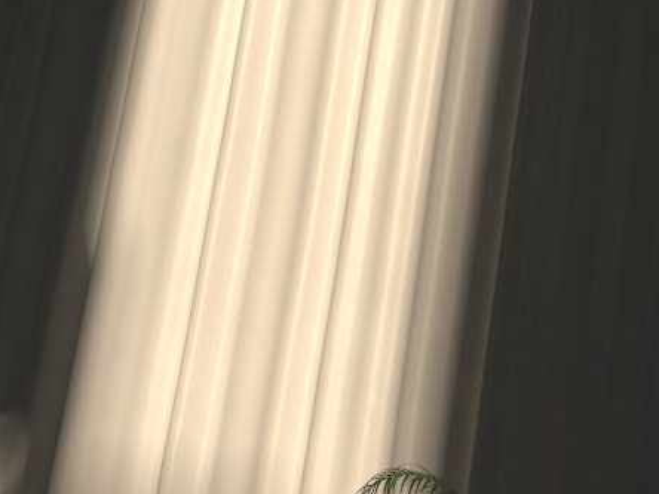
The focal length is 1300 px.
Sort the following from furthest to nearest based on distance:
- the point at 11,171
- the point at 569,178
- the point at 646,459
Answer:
the point at 11,171, the point at 569,178, the point at 646,459

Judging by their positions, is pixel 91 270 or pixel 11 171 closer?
pixel 91 270

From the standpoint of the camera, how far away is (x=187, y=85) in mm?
6074

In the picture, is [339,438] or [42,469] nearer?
[339,438]

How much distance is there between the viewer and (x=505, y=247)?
499 cm

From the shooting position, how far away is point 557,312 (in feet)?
16.1

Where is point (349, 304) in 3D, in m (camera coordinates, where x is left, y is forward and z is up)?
(-0.08, 5.33, -0.24)

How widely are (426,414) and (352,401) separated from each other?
0.33 metres

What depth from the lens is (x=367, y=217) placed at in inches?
213

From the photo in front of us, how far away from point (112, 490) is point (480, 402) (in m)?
1.73

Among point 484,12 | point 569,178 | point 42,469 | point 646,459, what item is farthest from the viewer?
point 42,469

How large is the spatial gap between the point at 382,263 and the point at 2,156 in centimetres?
220

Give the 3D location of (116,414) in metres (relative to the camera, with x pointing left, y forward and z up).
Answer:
(0.93, 5.72, -0.74)

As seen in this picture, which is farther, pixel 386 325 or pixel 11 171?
pixel 11 171

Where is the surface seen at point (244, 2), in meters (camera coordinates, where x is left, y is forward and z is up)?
(0.39, 6.11, 1.12)

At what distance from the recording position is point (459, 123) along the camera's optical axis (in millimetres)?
5314

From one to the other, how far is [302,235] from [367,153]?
44cm

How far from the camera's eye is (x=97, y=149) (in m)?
6.21

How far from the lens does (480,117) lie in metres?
5.33

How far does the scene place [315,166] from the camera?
558 centimetres

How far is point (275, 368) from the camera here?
5386mm

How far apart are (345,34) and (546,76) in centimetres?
96

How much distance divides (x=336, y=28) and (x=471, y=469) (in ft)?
6.77
